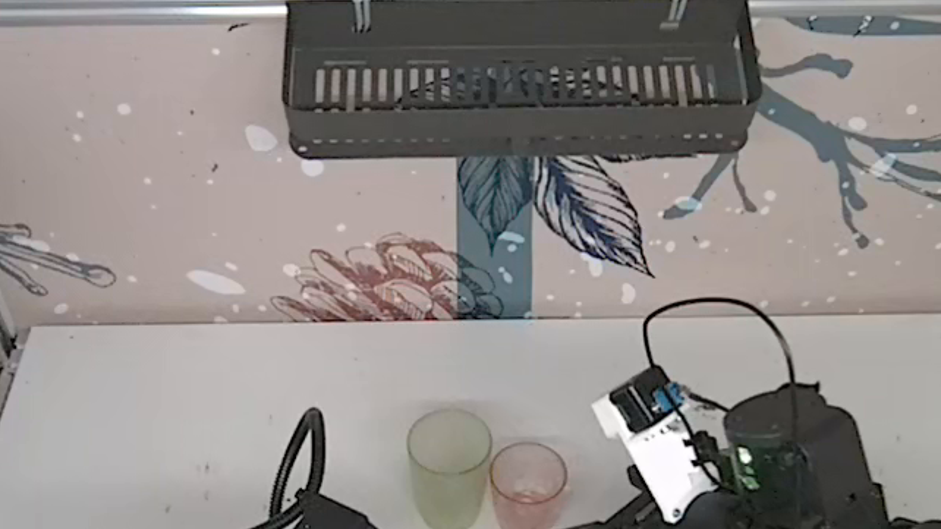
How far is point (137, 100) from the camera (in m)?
1.051
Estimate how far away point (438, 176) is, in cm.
112.4
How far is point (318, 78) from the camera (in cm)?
95.2
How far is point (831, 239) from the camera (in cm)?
119.6
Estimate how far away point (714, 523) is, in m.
0.650
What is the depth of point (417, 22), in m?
0.946
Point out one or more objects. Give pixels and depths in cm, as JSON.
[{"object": "black hanging wire basket", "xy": [364, 79], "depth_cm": 95.2}, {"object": "tall pale green dimpled glass", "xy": [447, 450], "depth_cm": 98.6}]
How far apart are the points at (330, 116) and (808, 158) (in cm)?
50.6
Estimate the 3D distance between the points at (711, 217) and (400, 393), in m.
0.396
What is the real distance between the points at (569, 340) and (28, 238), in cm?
61.8
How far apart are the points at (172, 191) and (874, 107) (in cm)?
72.3
